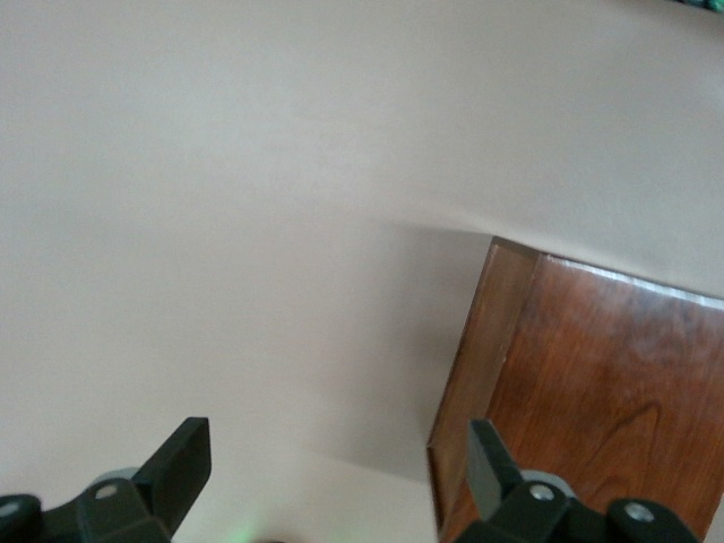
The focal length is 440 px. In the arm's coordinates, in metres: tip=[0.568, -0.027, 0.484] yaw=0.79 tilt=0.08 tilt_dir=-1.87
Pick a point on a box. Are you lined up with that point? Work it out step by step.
Box: at (598, 397)
Where the gripper would land: (381, 277)
Error right in the picture ≈ 0.223 m
Error up in the picture ≈ -0.099 m
Picture right, in the arm's axes = (cos(yaw), sin(yaw)) = (cos(0.79), sin(0.79)) = (0.704, 0.710)
Picture up, in the arm's axes = (-sin(yaw), cos(yaw)) = (-0.710, 0.704)
Move = error right * picture right + error up * picture up = 0.223 * (0.704, 0.710) + (-0.099) * (-0.710, 0.704) = (0.227, 0.089) m
Goal = tip + move = (0.568, -0.027) + (0.227, 0.089) = (0.795, 0.062) m
Length of the move = sqrt(0.227^2 + 0.089^2) = 0.244 m
Lined up (within 0.02 m)? 0.244 >= 0.02, so no
